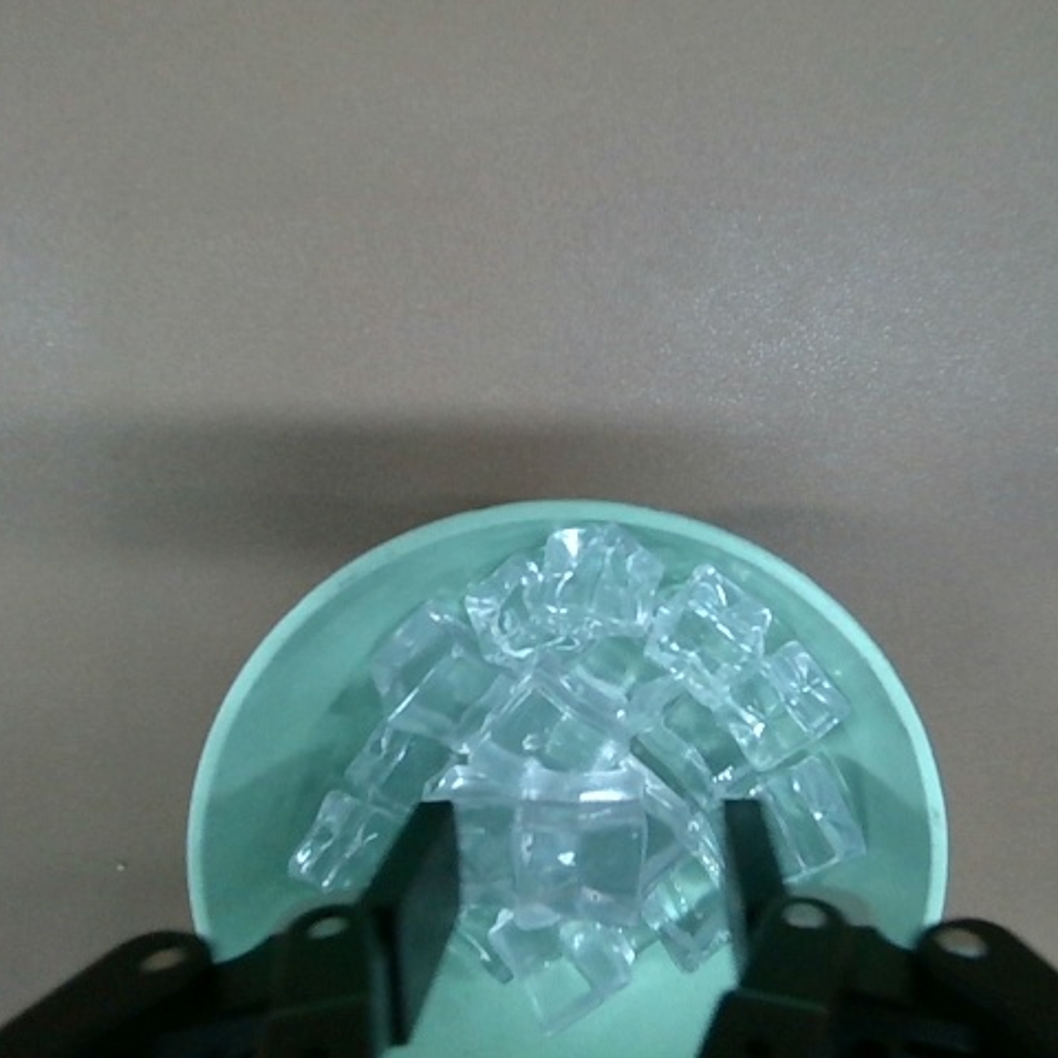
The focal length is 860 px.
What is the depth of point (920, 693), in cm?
20.1
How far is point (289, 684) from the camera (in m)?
0.157
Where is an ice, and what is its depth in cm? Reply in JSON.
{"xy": [818, 836], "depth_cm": 16.8}
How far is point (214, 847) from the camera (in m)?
0.154
